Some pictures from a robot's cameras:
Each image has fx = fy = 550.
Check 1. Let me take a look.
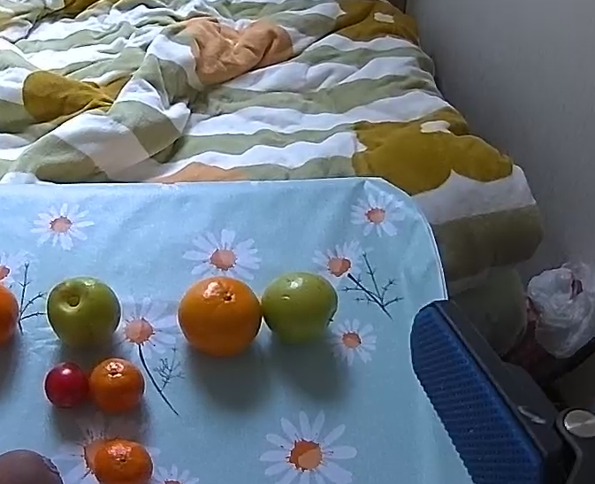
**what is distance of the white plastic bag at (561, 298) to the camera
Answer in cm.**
Its depth is about 81.9 centimeters.

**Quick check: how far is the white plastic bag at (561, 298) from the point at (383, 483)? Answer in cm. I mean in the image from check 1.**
Somewhere around 60.5 centimeters.

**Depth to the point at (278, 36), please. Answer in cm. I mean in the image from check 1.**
The depth is 100.9 centimeters.

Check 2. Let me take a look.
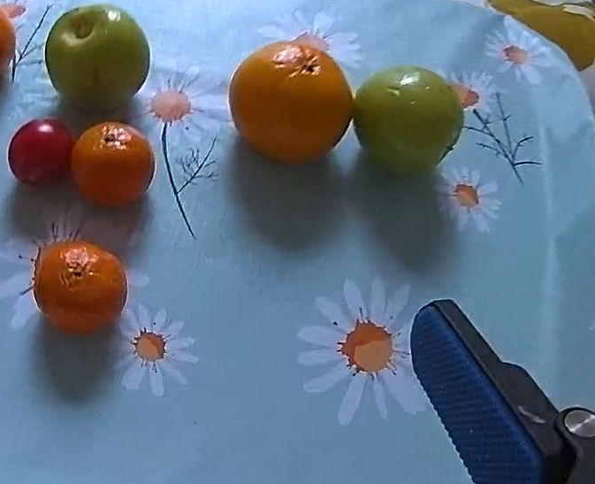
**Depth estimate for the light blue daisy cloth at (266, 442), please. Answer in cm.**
Approximately 20.1 centimeters.

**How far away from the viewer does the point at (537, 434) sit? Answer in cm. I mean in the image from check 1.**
The point at (537, 434) sits about 8.0 centimeters away.

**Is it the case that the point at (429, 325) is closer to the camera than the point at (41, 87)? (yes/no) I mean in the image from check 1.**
yes

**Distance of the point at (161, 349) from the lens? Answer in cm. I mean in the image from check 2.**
Approximately 21.0 centimeters.

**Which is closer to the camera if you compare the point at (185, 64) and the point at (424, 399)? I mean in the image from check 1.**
The nearer one is the point at (424, 399).

